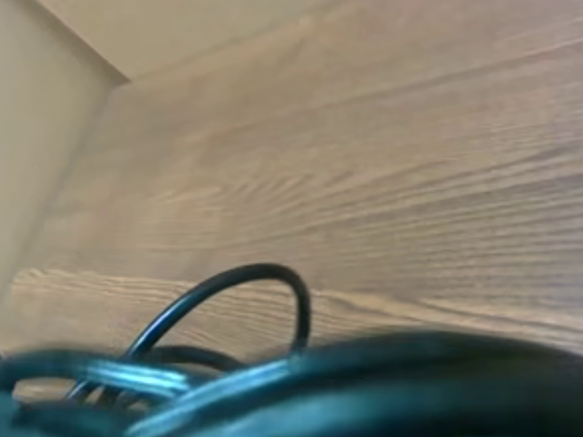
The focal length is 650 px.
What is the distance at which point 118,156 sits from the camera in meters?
0.972

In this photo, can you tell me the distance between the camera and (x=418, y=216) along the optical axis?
52.8 centimetres

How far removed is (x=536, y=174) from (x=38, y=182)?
32.06 inches

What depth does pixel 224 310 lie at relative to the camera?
611mm

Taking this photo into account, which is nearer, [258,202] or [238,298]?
[238,298]

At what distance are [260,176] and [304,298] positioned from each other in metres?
0.195

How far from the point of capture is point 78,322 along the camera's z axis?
0.778m

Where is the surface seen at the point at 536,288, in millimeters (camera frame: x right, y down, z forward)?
(147, 43, 435)

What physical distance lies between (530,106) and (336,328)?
8.54 inches

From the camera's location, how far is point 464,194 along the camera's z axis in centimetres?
51.1

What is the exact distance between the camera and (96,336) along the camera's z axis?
73.2 centimetres

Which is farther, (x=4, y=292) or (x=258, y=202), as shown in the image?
(x=4, y=292)

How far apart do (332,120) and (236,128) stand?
15.6 cm

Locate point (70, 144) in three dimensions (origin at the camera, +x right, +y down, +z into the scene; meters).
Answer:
(-0.383, -0.129, 1.082)

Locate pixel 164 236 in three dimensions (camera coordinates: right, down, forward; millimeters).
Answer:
(-151, 21, 754)

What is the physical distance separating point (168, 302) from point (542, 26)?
0.419m

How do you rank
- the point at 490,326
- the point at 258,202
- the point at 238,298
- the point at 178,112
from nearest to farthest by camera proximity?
1. the point at 490,326
2. the point at 238,298
3. the point at 258,202
4. the point at 178,112

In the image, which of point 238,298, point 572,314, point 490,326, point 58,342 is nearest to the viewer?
point 572,314

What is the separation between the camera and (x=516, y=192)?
483 mm

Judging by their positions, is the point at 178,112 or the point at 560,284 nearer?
the point at 560,284

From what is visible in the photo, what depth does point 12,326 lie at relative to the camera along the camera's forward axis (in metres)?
0.895

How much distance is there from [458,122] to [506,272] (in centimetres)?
15.0

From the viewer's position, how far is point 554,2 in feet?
1.838
